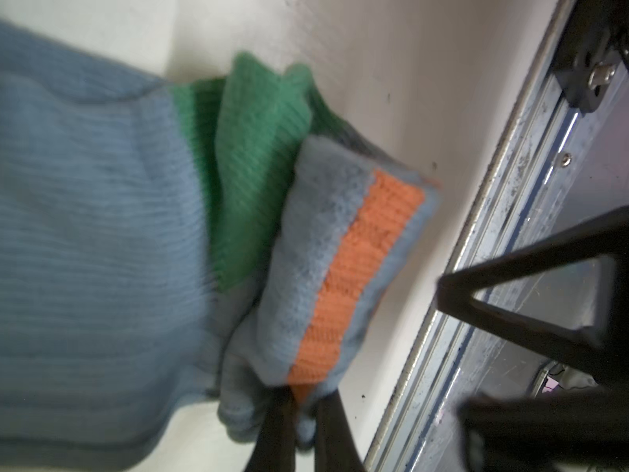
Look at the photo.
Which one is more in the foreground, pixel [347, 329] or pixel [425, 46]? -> pixel [347, 329]
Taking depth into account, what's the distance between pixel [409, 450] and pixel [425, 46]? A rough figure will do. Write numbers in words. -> twenty-six centimetres
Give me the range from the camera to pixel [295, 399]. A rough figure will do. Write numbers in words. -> eight centimetres
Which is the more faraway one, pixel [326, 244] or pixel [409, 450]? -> pixel [409, 450]
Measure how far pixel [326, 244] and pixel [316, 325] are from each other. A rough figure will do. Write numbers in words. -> two centimetres
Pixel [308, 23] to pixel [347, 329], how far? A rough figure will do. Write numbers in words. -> eight centimetres
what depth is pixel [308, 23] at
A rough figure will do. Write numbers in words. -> seven centimetres
